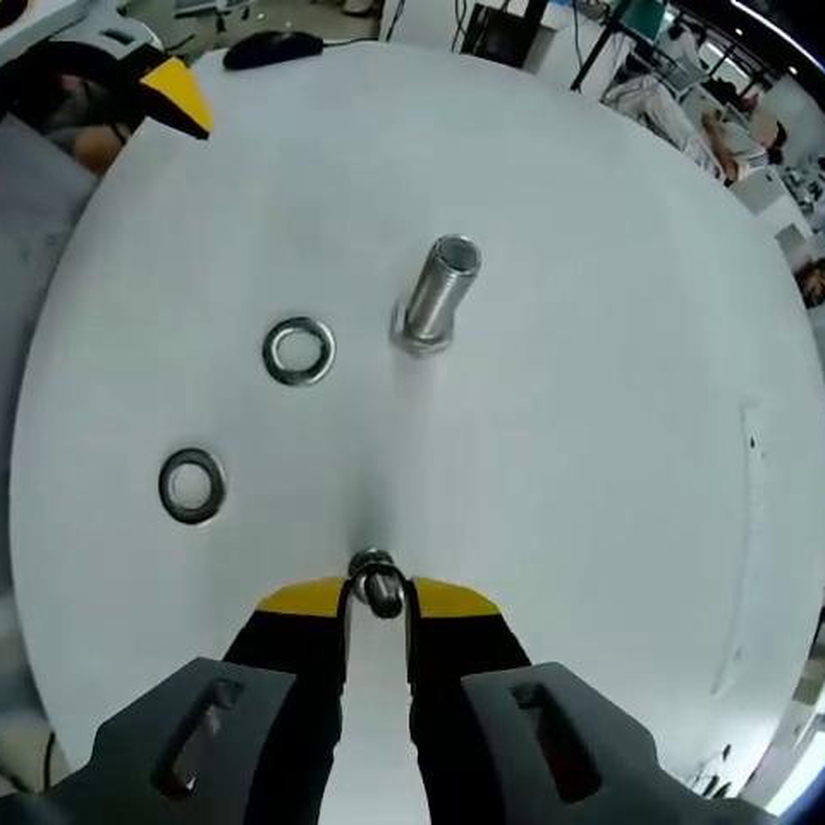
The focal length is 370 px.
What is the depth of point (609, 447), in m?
0.174
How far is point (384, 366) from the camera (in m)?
0.173
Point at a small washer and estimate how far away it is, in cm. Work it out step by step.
Pixel: (287, 377)
Edge pixels: (263, 351), (334, 351)
Apparent size = 334 - 263 = 71 px
Actual size ≈ 3.4 cm
Depth = focal length · actual size / apparent size = 370 · 3.4 / 71 = 17.7 cm
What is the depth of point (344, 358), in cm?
17.3
